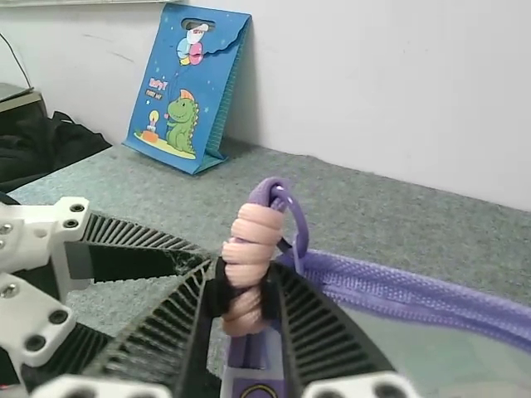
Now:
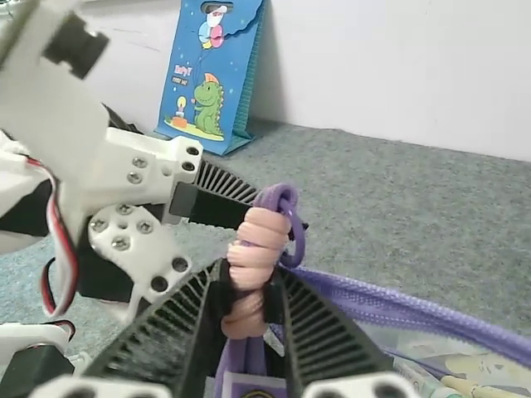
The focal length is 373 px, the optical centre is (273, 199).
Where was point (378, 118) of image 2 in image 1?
[352, 148]
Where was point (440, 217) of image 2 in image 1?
[410, 253]
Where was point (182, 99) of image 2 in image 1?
[155, 113]
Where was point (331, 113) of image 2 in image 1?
[306, 140]
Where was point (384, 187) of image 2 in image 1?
[355, 219]
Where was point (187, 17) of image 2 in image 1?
[166, 32]
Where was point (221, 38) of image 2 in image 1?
[200, 56]
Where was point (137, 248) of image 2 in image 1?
moved
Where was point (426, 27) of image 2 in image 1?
[404, 66]
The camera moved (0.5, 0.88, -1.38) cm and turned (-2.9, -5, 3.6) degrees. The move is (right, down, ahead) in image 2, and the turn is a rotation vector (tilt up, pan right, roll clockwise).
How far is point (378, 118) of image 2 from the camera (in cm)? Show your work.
Same point in image 1: (352, 148)
Lens distortion: small
Corrected for the turn = (352, 148) rotated by (2.9, 5, -3.6) degrees = (383, 121)
Shift in x = 383 − 378 = 5 px, too small to triangulate
Depth ≈ 57.7 cm
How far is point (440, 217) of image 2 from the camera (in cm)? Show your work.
Same point in image 1: (410, 253)
Lens distortion: small
Corrected for the turn = (410, 253) rotated by (2.9, 5, -3.6) degrees = (450, 225)
Shift in x = 450 − 440 = 10 px
Pixels from centre = 450 − 273 = 177 px
Depth = (focal length × move right − pixels from centre × move ahead) / shift = (373 × 0.5 − 177 × (-1.38)) / 10 = (186.5 − (-244.26)) / 10 = 430.76 / 10 = 43.1 cm
